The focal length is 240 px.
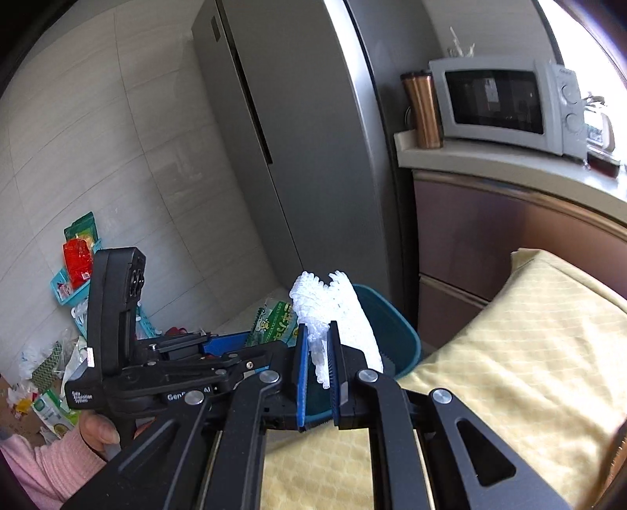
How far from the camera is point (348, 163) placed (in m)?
0.553

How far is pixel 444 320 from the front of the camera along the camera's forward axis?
27.09 inches

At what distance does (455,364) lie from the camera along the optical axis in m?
0.167

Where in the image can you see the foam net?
(337,310)

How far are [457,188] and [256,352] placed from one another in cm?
51.8

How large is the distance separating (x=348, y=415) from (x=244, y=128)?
1051 millimetres

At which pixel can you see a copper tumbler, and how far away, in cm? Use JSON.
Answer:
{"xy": [423, 110], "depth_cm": 43.0}

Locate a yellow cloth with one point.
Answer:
(529, 353)

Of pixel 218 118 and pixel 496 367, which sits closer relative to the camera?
pixel 496 367

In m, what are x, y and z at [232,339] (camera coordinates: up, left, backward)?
(-0.064, 0.079, -0.213)

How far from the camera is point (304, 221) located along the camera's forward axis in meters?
0.885

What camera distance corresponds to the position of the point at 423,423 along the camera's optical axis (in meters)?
0.061

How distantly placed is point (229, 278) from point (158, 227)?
53.1 cm

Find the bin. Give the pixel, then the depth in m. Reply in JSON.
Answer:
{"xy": [396, 330], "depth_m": 0.306}

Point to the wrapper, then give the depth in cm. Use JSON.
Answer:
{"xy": [274, 322], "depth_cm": 21.3}

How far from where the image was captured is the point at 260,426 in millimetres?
58

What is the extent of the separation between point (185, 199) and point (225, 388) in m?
1.241

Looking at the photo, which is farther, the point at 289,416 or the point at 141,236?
the point at 141,236

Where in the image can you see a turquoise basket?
(71, 290)

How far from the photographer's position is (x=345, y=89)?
1.362 ft

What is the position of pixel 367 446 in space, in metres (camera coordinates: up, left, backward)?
(-0.126, -0.038, -0.138)

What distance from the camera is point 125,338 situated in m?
0.108

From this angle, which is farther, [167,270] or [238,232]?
[238,232]
